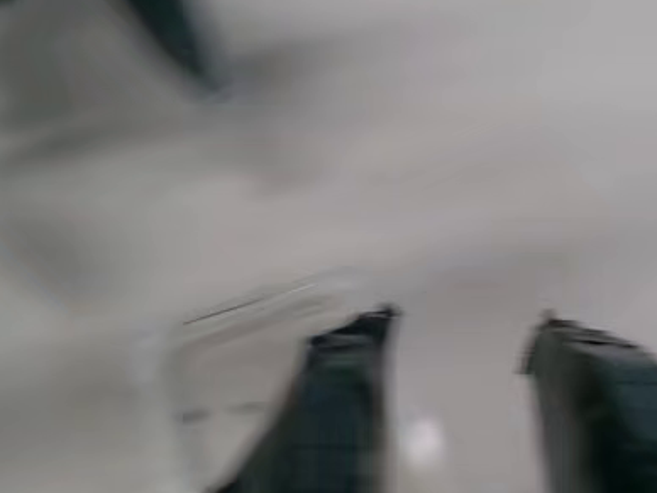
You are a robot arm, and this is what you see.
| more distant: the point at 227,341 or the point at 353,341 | The point at 227,341. |
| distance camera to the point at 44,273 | 0.181 metres. |
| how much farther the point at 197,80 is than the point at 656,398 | 0.116 metres. |
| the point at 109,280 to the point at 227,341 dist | 0.037 metres. |
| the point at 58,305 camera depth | 0.176 metres. |
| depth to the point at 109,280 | 0.180 metres. |
